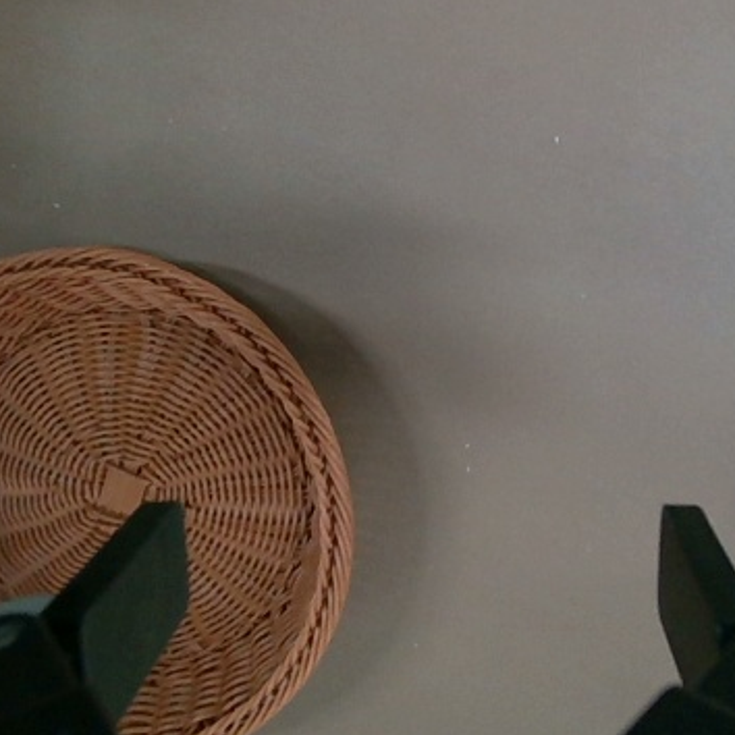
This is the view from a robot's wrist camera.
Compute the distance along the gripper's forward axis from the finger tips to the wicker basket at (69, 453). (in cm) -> Roughly 29 cm
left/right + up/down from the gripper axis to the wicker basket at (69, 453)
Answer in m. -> Left by 0.23 m and down by 0.11 m
